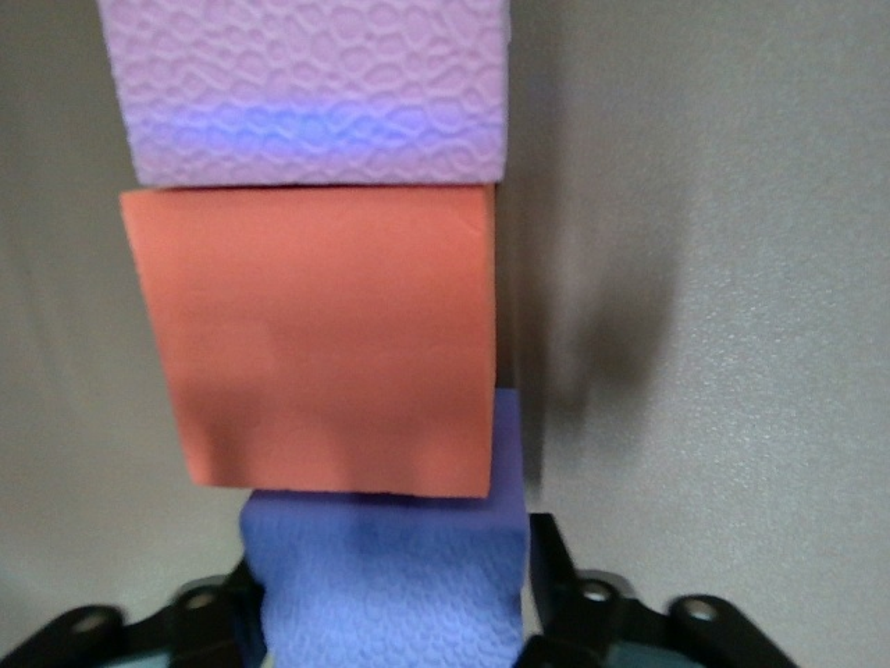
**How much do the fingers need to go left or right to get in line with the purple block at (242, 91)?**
21 millimeters left.

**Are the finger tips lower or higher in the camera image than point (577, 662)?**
Higher.

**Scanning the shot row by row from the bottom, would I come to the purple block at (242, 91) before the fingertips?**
No.

